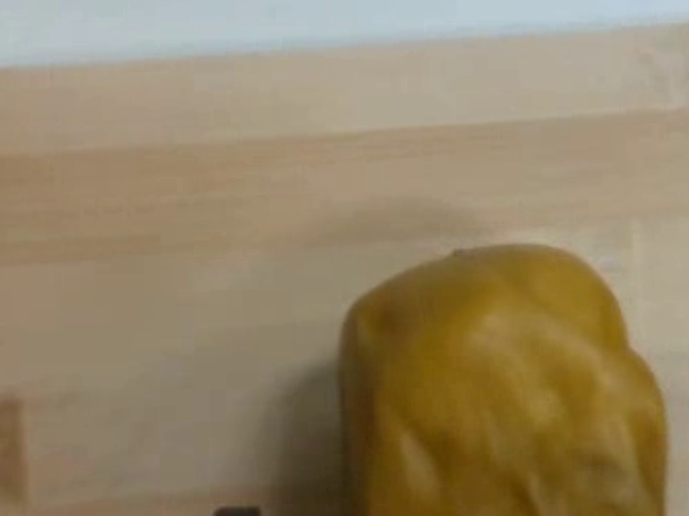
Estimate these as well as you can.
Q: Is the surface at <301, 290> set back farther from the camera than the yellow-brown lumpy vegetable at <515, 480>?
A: Yes
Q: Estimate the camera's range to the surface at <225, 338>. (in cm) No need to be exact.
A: About 27 cm.
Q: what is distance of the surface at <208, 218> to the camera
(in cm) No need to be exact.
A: I'd estimate 27 cm.
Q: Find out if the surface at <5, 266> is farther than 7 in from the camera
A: Yes
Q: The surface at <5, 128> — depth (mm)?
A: 278 mm.
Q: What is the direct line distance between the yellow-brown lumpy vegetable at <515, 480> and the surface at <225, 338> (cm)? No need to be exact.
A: Close to 8 cm.
